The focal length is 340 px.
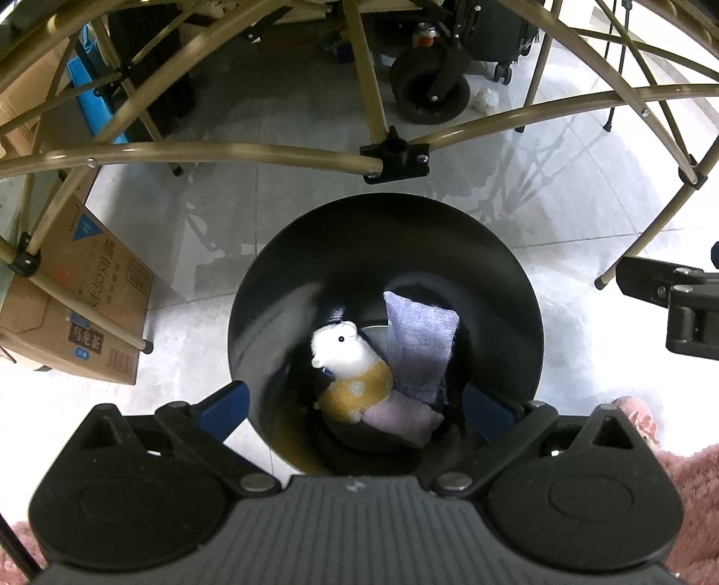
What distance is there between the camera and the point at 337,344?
382 mm

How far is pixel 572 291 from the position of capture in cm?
51.7

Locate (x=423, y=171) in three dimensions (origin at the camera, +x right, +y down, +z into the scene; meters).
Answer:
(0.049, -0.097, 0.234)

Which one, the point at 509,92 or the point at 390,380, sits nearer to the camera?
the point at 390,380

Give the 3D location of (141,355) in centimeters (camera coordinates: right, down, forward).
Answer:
(-38.9, 9.6, 51.1)

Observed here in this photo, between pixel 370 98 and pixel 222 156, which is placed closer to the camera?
pixel 222 156

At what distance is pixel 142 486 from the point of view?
0.048 meters

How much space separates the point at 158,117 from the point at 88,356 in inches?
26.85

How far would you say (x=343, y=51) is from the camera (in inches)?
31.82

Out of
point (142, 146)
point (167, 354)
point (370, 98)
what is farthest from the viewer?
point (167, 354)

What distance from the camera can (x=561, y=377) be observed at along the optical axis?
462 mm

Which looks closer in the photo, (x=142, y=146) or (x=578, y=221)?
(x=142, y=146)

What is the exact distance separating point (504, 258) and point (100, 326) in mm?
515

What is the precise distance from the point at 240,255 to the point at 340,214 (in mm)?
372

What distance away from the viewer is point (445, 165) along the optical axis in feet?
2.098

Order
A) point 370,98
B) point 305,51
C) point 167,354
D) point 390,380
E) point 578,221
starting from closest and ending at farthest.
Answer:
point 370,98 → point 390,380 → point 167,354 → point 578,221 → point 305,51

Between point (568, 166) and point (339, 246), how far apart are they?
2.245 ft

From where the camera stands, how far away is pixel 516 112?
19.6 cm

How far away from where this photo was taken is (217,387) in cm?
48.7

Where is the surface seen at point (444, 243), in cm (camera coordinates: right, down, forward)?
(7.4, -5.0, 27.6)

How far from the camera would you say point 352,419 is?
41.2 centimetres

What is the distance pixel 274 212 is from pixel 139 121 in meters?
0.524

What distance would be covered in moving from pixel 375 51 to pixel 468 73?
307mm
